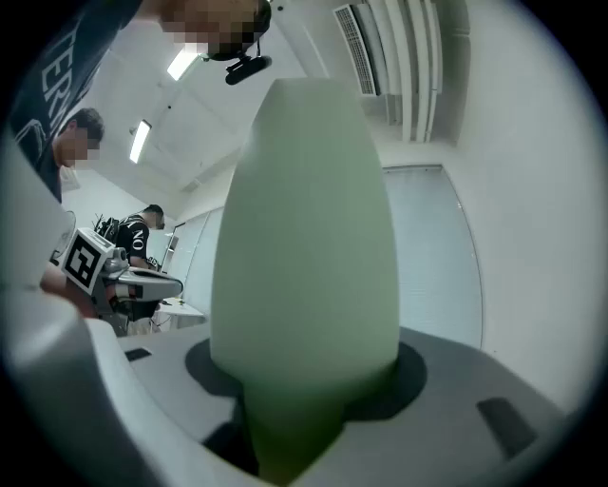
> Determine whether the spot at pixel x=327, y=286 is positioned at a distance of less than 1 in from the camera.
No
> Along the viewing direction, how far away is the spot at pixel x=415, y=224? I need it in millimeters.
863 mm
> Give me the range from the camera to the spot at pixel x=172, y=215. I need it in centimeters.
305.7 cm
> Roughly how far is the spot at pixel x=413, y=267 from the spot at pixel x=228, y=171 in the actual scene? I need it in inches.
129.0 in
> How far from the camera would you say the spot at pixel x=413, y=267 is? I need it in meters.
0.774 m
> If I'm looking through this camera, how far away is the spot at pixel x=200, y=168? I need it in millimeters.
2517 mm
